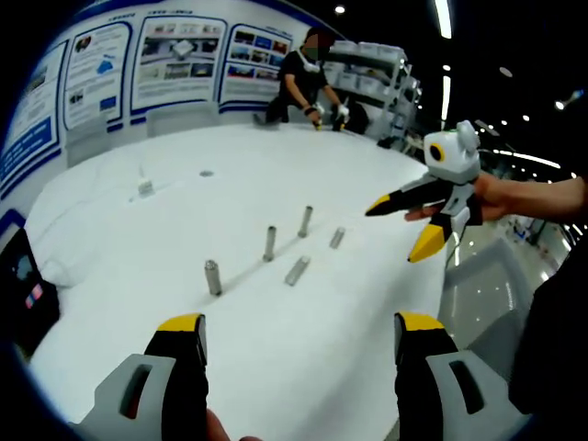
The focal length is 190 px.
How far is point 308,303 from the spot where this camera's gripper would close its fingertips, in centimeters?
13.0

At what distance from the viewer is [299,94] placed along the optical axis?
1.149 meters

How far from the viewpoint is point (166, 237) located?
0.269m

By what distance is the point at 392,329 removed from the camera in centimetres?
21.9

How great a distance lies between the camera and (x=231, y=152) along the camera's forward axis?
24.00 inches

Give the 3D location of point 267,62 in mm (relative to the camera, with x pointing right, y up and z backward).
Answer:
(-371, 2060, -1822)

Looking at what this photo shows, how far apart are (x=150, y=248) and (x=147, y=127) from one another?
0.814 metres

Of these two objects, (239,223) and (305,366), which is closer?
(305,366)

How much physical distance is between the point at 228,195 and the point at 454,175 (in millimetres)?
407

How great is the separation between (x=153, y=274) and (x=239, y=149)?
0.555 m

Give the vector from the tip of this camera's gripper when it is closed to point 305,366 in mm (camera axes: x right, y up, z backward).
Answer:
(6, -94, -55)

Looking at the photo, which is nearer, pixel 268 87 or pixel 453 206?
pixel 453 206

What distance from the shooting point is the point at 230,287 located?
233mm

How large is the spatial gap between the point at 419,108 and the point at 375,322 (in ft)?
21.272

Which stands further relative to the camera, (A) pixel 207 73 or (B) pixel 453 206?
(A) pixel 207 73

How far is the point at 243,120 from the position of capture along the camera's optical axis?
85.65 inches

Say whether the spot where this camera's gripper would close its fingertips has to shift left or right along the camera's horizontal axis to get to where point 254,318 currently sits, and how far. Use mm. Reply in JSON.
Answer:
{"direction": "left", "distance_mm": 54}

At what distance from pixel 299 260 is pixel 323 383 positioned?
17.5 centimetres

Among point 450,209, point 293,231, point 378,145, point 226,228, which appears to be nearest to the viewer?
point 450,209

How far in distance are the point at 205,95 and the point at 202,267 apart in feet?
7.091

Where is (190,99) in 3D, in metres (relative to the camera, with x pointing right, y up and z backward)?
(-1.111, 1.310, -1.500)

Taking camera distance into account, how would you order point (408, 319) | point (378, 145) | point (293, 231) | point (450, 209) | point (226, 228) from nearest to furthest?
point (408, 319)
point (450, 209)
point (226, 228)
point (293, 231)
point (378, 145)

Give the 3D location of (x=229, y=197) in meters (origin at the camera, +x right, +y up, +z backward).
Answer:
(-0.144, 0.059, -0.394)

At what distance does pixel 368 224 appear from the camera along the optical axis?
0.415 meters

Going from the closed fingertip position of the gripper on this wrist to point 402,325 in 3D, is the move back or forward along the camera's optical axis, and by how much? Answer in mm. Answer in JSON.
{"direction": "back", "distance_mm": 34}

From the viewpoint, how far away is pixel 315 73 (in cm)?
118.9

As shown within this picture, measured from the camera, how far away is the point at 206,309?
20.0cm
